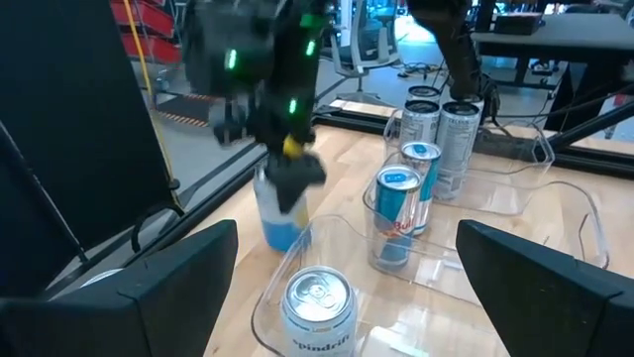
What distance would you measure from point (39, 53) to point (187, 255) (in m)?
1.850

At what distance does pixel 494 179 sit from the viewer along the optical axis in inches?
24.28

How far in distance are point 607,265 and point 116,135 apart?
6.365 feet

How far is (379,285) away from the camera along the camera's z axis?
420 millimetres

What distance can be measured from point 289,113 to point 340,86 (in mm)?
3681

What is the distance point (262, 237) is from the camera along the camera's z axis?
500mm

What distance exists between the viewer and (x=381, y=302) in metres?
0.398

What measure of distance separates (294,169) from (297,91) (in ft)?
0.257

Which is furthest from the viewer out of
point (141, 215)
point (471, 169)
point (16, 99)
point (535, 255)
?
point (141, 215)

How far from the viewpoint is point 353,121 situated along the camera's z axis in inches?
32.36

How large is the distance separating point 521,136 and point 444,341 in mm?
499

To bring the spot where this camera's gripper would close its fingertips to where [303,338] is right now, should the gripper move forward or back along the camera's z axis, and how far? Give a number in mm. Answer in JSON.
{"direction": "forward", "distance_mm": 138}

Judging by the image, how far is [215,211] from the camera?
55.6 centimetres

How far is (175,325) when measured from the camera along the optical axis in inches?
2.89

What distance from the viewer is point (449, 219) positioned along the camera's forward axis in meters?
0.522

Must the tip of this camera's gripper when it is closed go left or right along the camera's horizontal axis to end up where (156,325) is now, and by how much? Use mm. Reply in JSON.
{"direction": "left", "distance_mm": 44}

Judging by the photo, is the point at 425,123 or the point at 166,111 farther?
the point at 166,111

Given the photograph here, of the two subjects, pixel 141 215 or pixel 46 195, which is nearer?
pixel 46 195

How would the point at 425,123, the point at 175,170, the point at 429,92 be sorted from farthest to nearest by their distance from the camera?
the point at 175,170
the point at 429,92
the point at 425,123

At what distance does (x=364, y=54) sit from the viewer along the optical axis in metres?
3.442

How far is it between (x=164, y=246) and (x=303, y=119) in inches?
12.03

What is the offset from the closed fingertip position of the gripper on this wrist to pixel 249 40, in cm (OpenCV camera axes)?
(-6.9, -13.7, 15.8)

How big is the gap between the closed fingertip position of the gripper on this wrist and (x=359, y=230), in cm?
40.6

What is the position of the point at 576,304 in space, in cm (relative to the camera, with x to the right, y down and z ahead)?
(5.1, 2.4, 6.3)

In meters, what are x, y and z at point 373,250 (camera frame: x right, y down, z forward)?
(0.073, 0.093, 0.434)

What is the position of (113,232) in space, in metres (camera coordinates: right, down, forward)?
(-1.112, 0.276, 1.713)

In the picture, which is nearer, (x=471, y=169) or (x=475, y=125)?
(x=475, y=125)
